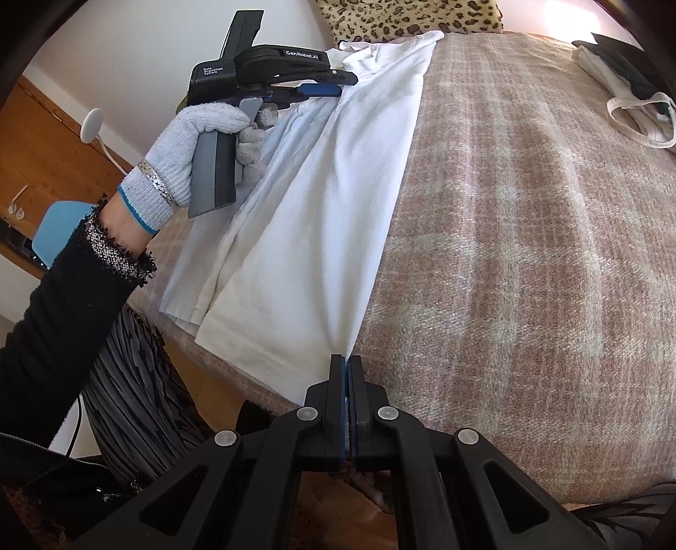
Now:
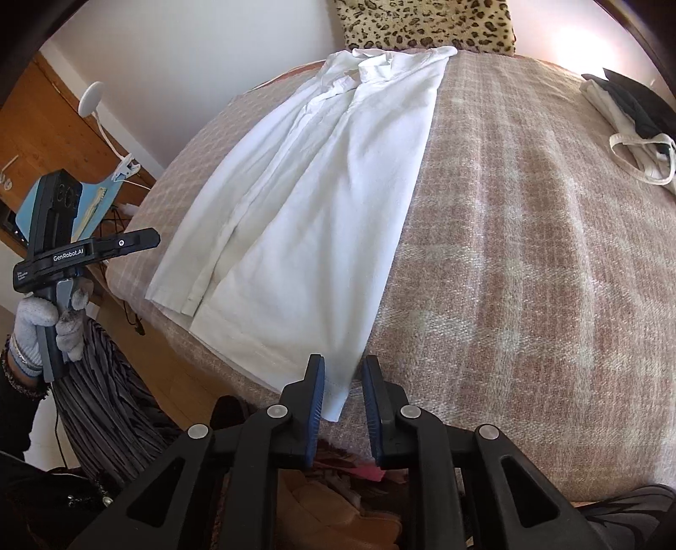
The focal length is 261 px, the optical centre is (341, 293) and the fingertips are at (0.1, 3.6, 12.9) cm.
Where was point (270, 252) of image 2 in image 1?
[267, 257]
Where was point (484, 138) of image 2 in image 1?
[474, 119]
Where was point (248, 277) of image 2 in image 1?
[248, 284]
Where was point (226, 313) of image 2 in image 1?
[228, 321]
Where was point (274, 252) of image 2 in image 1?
[270, 257]
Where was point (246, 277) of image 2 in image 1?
[246, 284]
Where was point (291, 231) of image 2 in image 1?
[286, 235]
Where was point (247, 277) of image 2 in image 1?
[247, 284]
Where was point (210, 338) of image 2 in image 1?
[215, 346]
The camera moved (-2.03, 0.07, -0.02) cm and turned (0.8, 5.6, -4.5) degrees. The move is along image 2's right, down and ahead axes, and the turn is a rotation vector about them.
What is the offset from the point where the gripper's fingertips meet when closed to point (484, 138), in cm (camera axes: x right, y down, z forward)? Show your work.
In image 1: (474, 119)
Lens distortion: noticeable, but triangulation still works here
Corrected for the turn = (474, 119) rotated by (-0.8, -5.6, 4.5) degrees = (454, 141)
Parallax in x = 454 - 484 = -30 px
Pixels from centre = 454 - 341 = 113 px
Depth = (focal length * move right - pixels from centre * move ahead) / parallax = (261 * (-2.03) - 113 * (-0.02)) / (-30) = (-529.83 - (-2.26)) / (-30) = -527.57 / (-30) = 17.6 cm
Right of the camera: about 12.8 cm
Down from the camera: about -13.7 cm
Offset = (right, down, depth) - fingertips = (12.8, -13.7, 17.6) - (0.1, 3.6, 12.9) = (12.7, -17.3, 4.7) cm
Between the fingers? no
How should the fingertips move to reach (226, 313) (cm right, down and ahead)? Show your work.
In image 1: (228, 321)
Lens distortion: small
Corrected for the turn = (228, 321) rotated by (-0.8, -5.6, 4.5) degrees = (194, 316)
Parallax in x = 194 - 226 = -32 px
Pixels from centre = 194 - 341 = -147 px
Depth = (focal length * move right - pixels from centre * move ahead) / parallax = (261 * (-2.03) - (-147) * (-0.02)) / (-32) = (-529.83 - 2.94) / (-32) = -532.77 / (-32) = 16.6 cm
Right of the camera: about -7.9 cm
Down from the camera: about 1.3 cm
Offset = (right, down, depth) - fingertips = (-7.9, 1.3, 16.6) - (0.1, 3.6, 12.9) = (-8.0, -2.3, 3.7) cm
Between the fingers? no
